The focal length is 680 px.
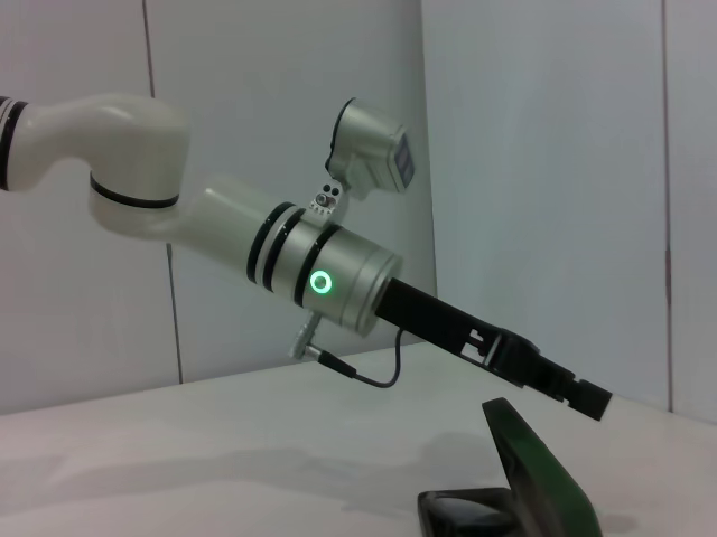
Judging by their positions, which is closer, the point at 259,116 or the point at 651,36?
the point at 651,36

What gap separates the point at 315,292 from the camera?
0.42 meters

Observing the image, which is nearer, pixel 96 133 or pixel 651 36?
pixel 96 133

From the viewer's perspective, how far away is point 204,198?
43.1 centimetres

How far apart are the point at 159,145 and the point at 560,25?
1.631 ft

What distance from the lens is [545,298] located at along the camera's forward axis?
816mm

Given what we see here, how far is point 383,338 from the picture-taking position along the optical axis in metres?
1.00

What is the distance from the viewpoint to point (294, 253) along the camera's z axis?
422mm

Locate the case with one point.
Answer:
(538, 469)

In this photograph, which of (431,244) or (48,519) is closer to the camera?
(48,519)

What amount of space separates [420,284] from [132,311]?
1.362ft

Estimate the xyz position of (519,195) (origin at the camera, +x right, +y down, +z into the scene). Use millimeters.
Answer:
(187, -92, 828)

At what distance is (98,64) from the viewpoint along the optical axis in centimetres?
76.0

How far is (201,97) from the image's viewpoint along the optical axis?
82.0 centimetres

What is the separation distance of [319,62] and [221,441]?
19.81 inches

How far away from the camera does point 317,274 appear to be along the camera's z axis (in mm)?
422

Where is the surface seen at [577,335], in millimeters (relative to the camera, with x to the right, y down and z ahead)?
(242, 74, 780)

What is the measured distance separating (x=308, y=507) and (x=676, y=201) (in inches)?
16.89
